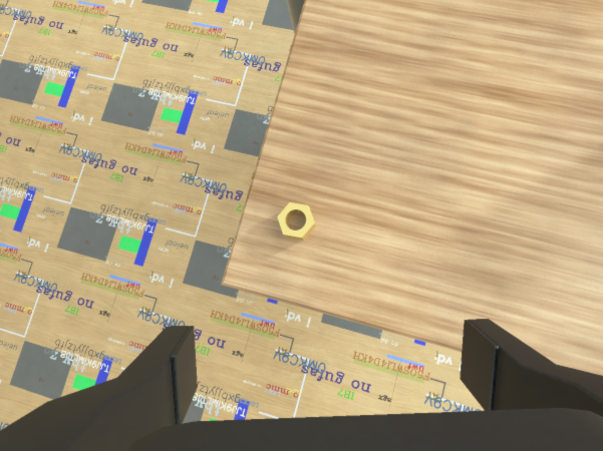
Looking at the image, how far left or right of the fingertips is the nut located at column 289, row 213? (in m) Estimate: 0.012 metres to the left.
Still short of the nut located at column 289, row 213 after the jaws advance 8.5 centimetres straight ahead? Yes
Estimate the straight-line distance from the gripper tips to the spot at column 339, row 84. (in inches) Around 7.6 inches to the spot at column 339, row 84.
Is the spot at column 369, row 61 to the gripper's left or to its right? right
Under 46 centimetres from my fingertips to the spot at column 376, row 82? Yes
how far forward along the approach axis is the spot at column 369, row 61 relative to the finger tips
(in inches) Approximately 6.5 inches.
